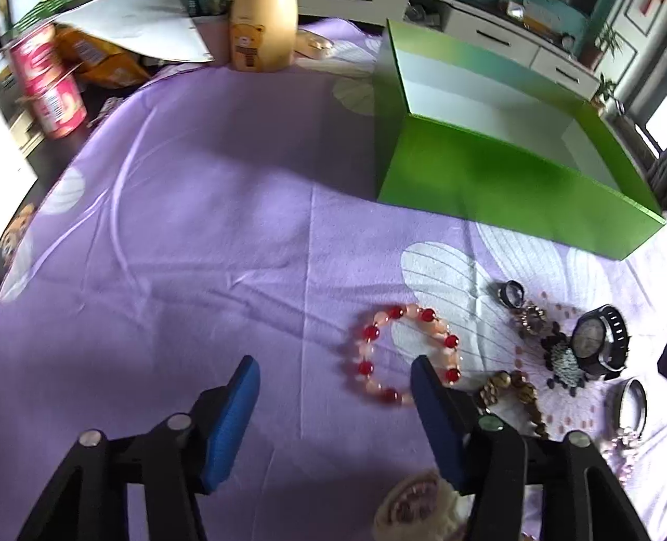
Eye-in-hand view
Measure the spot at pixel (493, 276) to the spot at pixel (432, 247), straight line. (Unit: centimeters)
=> 4.8 centimeters
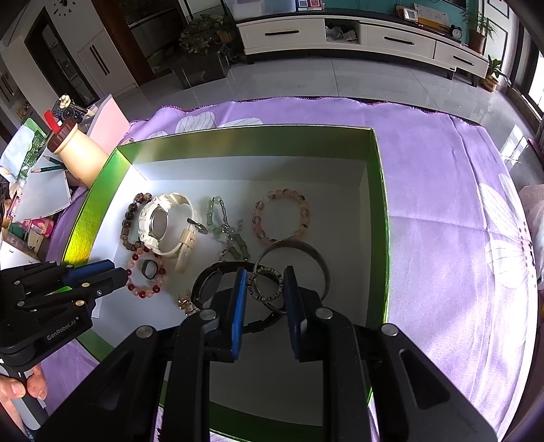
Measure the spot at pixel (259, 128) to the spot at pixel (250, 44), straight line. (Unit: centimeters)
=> 157.0 centimeters
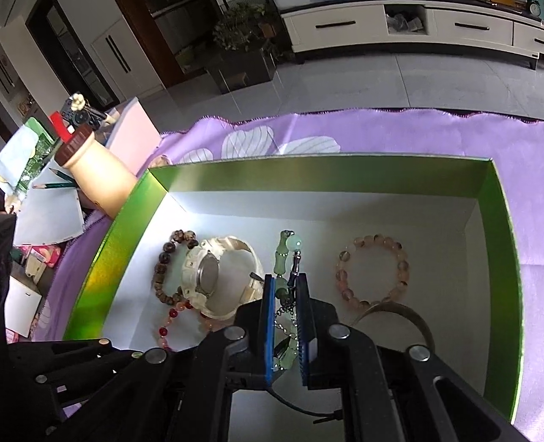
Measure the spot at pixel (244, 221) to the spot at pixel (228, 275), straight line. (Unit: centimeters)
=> 5.5 centimeters
